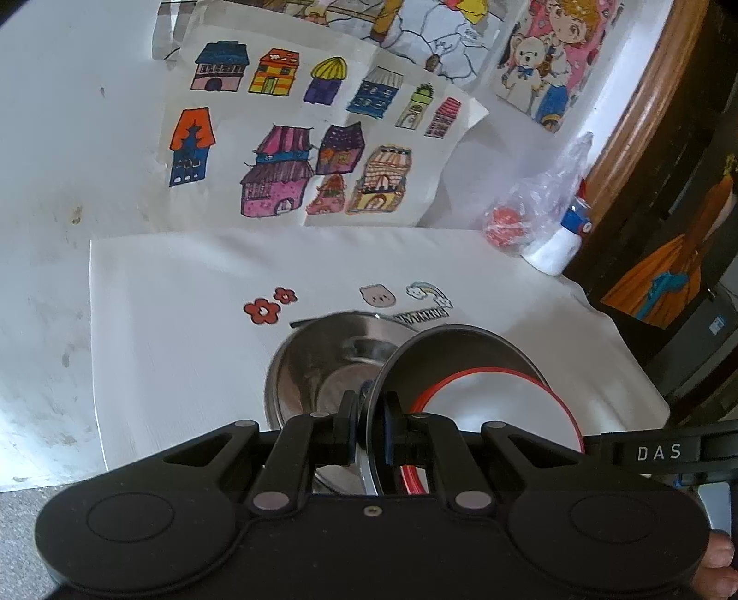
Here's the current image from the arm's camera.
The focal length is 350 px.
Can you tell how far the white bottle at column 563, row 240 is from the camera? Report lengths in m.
Approximately 0.536 m.

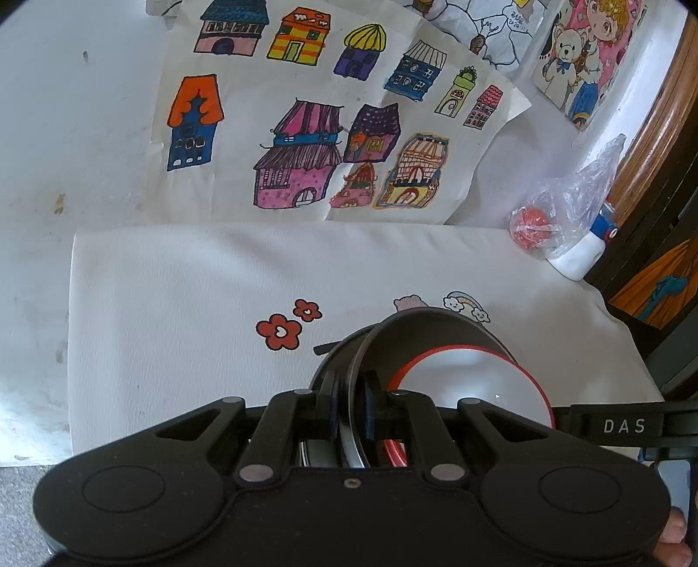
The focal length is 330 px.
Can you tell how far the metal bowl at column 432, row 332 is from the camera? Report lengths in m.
Approximately 0.180 m.

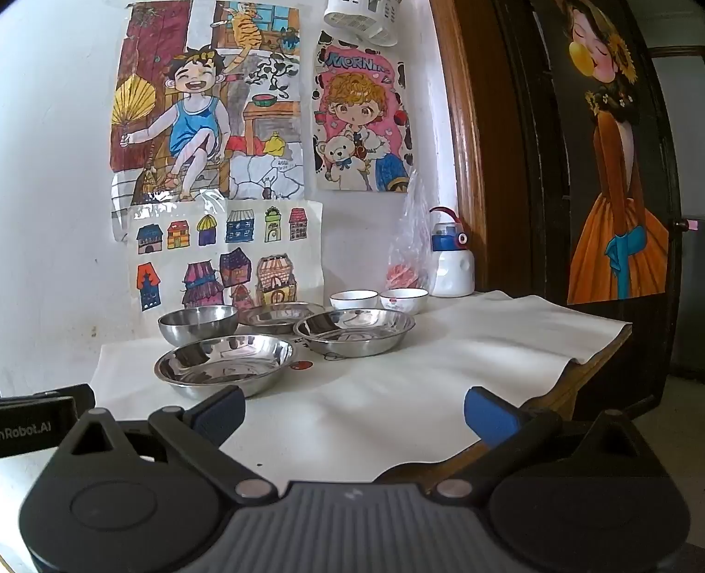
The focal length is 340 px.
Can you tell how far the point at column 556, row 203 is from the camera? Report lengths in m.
Approximately 0.826 m.

